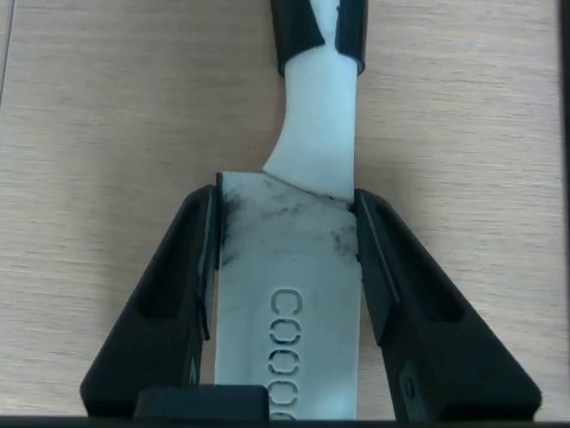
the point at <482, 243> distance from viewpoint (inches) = 6
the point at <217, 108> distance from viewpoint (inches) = 6
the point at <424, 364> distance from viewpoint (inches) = 3
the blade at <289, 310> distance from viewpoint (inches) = 5
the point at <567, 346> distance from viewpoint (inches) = 6
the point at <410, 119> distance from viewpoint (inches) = 6
